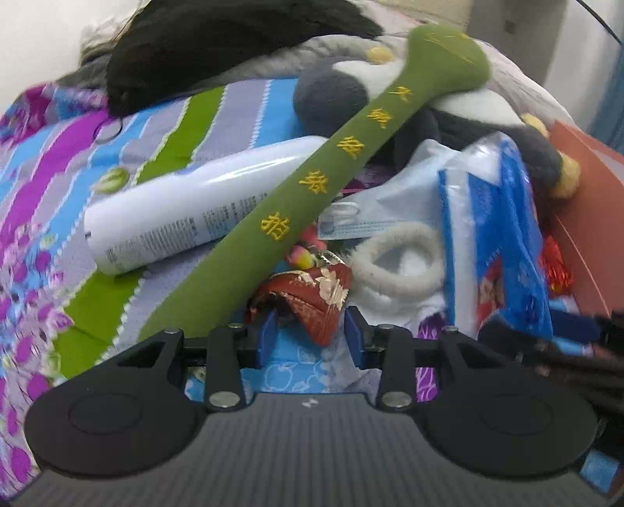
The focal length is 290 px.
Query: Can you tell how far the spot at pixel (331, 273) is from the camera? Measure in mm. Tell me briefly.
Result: The spot at pixel (331, 273) sits 175 mm from the camera.
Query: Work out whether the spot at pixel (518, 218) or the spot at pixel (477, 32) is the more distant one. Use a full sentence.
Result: Seen from the camera, of the spot at pixel (518, 218) and the spot at pixel (477, 32) the further one is the spot at pixel (477, 32).
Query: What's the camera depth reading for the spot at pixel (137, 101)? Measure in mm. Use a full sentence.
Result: The camera's distance to the spot at pixel (137, 101) comes out to 356 mm.
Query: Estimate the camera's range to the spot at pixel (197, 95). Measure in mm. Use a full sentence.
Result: The camera is separated from the spot at pixel (197, 95) by 365 mm.
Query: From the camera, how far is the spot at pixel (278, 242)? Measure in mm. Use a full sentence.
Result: The camera is separated from the spot at pixel (278, 242) by 166 mm.
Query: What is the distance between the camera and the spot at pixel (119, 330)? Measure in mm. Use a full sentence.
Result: The camera sees the spot at pixel (119, 330) at a depth of 162 mm.
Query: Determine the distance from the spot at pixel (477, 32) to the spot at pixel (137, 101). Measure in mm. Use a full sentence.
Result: The actual distance between the spot at pixel (477, 32) and the spot at pixel (137, 101) is close to 2077 mm.
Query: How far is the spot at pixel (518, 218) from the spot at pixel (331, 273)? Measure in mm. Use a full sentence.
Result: The distance separating the spot at pixel (518, 218) and the spot at pixel (331, 273) is roughly 121 mm.
